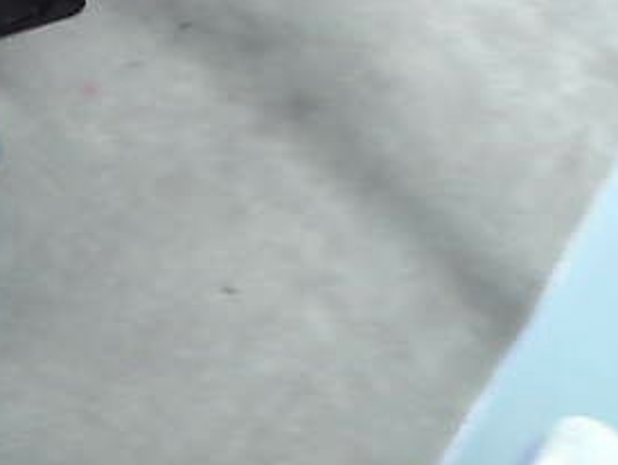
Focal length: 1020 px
### How far apart, point to point, are the point at [314, 317] and the point at [355, 93]? Measure in cm.
distance from the point at [314, 317] to the point at [355, 93] is roughly 18.3 centimeters

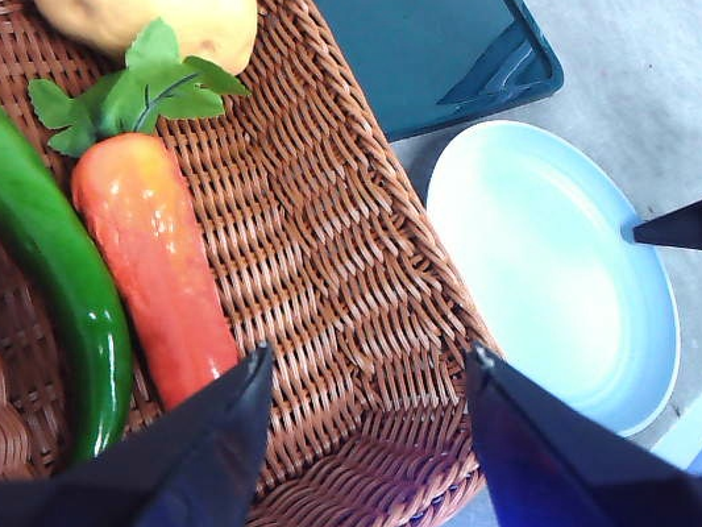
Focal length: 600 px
### How far apart, point to point, are the point at [11, 23] and the point at [55, 183]? Measure in cm.
distance from the point at [11, 23] to the point at [55, 183] is roughly 9.9 centimeters

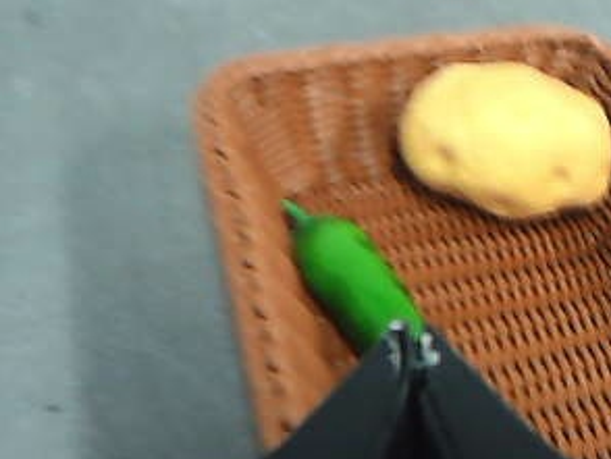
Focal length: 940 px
### How far apart, point to point, are the point at [163, 92] and the point at [358, 133]? Measure in cm.
distance from the point at [163, 92] to the point at [358, 133] is roughly 11.7 centimeters

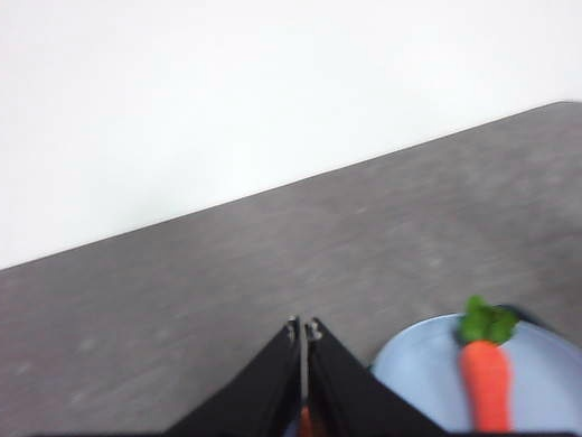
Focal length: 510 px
### How far apart, point to point, are the point at [521, 371] and the point at [231, 30]? Measure in cm.
distance from the point at [521, 371] to the point at [231, 30] is roughly 51.7 centimeters

